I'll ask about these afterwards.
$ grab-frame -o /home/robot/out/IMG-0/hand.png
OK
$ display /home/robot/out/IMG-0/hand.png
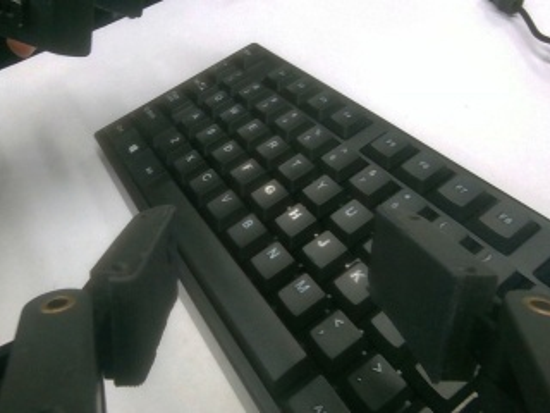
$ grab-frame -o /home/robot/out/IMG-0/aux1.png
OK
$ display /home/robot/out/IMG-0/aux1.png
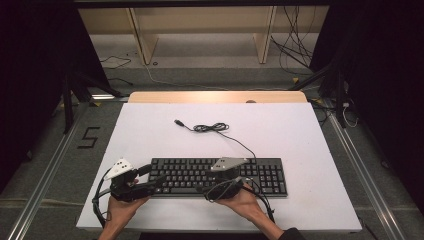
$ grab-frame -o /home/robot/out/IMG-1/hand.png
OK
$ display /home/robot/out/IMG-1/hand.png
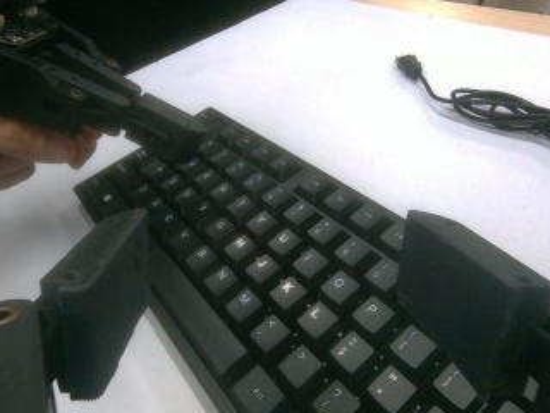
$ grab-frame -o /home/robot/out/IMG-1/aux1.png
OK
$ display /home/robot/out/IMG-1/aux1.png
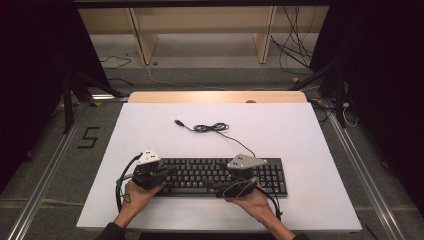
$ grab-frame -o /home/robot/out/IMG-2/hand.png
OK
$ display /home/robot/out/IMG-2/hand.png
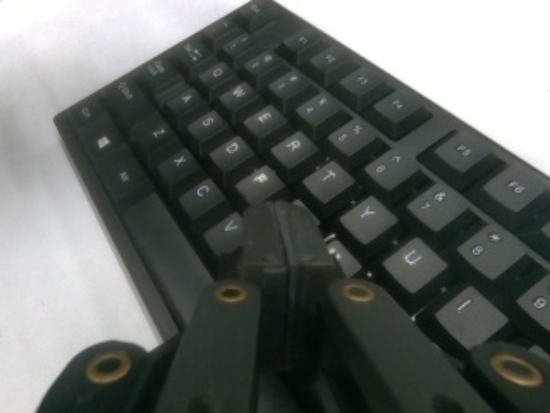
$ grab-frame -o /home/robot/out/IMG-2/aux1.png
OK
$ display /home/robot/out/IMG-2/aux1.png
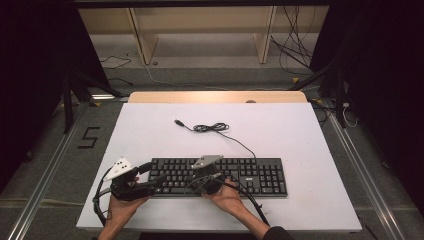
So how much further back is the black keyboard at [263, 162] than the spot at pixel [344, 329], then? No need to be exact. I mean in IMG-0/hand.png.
The black keyboard at [263, 162] sits 6 cm further back.
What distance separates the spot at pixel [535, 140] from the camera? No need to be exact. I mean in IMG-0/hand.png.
Depth: 20 cm.
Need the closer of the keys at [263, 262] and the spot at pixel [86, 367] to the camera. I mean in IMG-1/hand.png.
the spot at pixel [86, 367]
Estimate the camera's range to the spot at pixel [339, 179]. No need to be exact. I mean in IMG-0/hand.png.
Approximately 18 cm.
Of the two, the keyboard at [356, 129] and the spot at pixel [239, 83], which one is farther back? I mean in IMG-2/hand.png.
The more distant is the spot at pixel [239, 83].
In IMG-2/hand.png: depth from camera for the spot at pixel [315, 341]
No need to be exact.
Close to 8 cm.
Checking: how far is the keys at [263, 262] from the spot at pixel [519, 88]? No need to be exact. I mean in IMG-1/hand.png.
Approximately 26 cm.
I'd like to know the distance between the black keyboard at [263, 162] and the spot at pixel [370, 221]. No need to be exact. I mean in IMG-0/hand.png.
Roughly 6 cm in a straight line.
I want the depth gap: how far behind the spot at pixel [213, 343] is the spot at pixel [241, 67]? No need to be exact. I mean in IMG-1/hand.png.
Around 23 cm, I think.
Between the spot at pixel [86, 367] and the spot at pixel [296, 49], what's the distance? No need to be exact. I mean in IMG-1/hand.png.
That's roughly 40 cm.
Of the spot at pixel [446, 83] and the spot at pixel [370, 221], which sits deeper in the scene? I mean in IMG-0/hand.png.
That would be the spot at pixel [446, 83].
